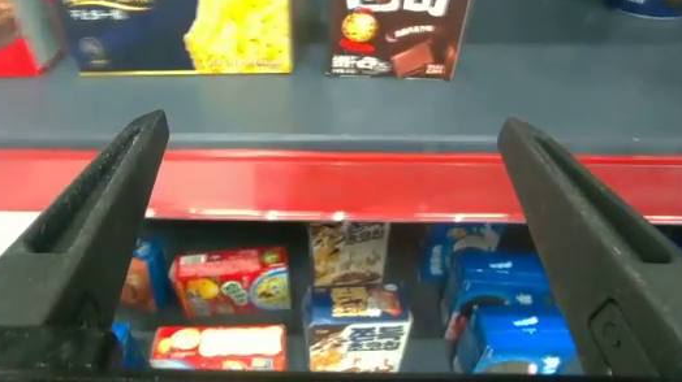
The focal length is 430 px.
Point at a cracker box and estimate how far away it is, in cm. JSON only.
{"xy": [228, 282], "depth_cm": 59.2}
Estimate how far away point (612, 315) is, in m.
0.08
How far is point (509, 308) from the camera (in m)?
0.49
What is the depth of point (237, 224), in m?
0.69
